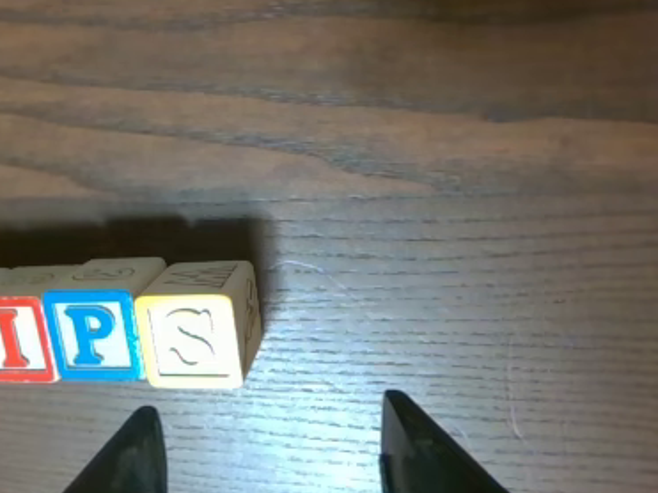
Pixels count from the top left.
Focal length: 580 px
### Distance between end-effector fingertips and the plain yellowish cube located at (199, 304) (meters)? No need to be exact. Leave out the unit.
0.07

